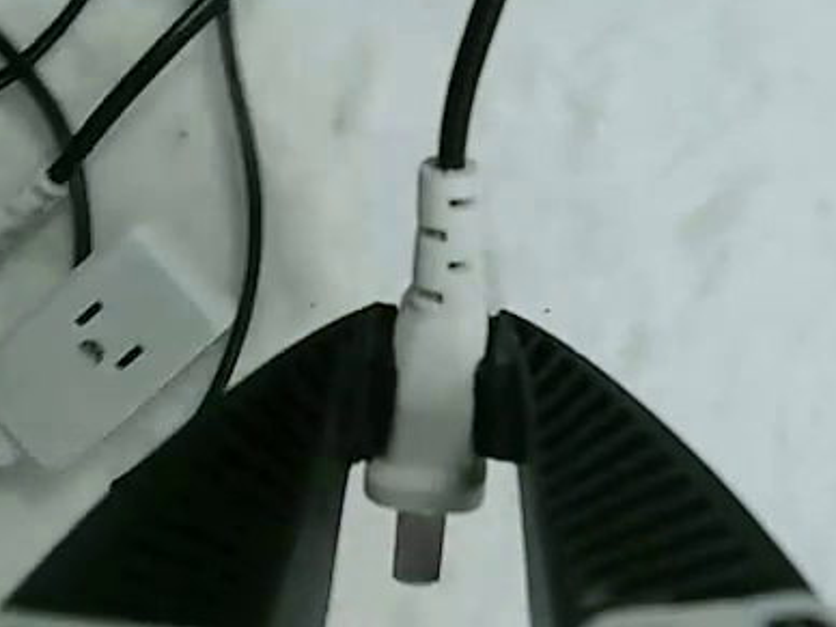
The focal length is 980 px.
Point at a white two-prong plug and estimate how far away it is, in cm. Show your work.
Pixel: (429, 475)
Edge pixels: (422, 583), (434, 163)
Apparent size = √((434 - 422)² + (583 - 163)²) = 420 px
Physical size ≈ 6.1 cm
Distance = focal length × physical size / apparent size = 980 × 6.1 / 420 = 14.2 cm
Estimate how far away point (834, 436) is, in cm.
21.1
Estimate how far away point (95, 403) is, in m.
0.203
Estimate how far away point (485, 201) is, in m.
0.225
